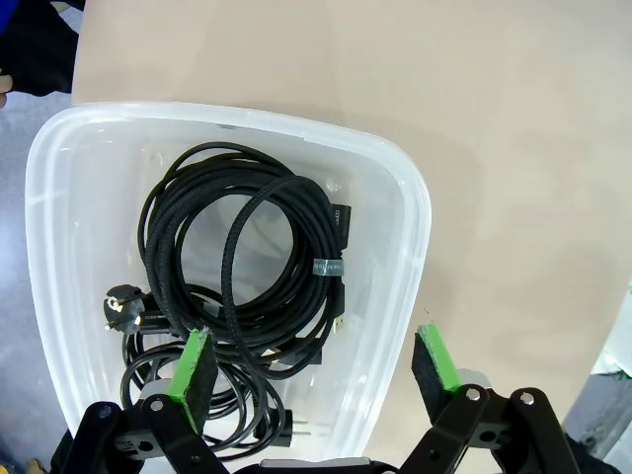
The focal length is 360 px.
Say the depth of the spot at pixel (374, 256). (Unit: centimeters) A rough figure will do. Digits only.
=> 29
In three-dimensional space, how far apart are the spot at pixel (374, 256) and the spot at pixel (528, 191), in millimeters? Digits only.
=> 148
